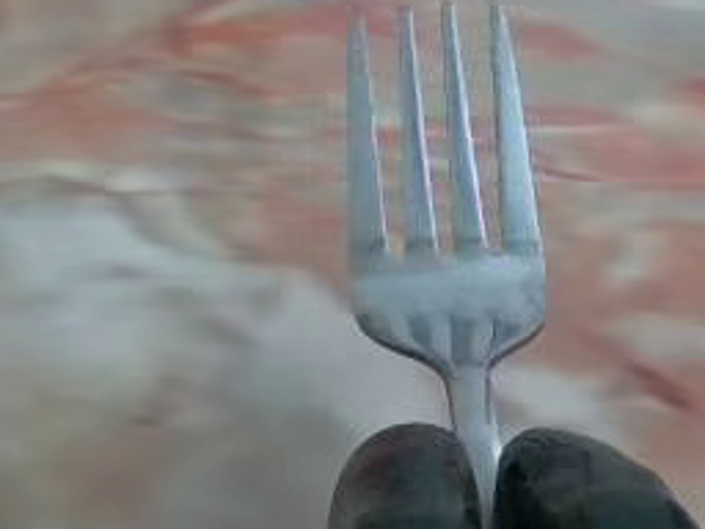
Q1. Compute the depth of the spot at (251, 177) in camera coordinates. No need to be exact. Write numbers in words.
A1. Twenty-two centimetres

Q2. Work out how far the spot at (89, 334) is from the camera's viewpoint. No need to be exact. Write numbers in words.
A2. Eighteen centimetres

Q3. How far does the camera sit from the spot at (442, 241)? No need to be exact. Write numbers in words.
A3. Sixteen centimetres

Q4. Is it the case that the spot at (312, 447) is closer to the camera than the spot at (56, 100)?
A4. Yes

Q5. Is the distance from the camera to the spot at (323, 348) smaller than the distance from the camera to the spot at (373, 230)?
A5. No

Q6. how far the spot at (56, 100) from the spot at (251, 177)
No need to be exact. Write numbers in words.
A6. Six centimetres

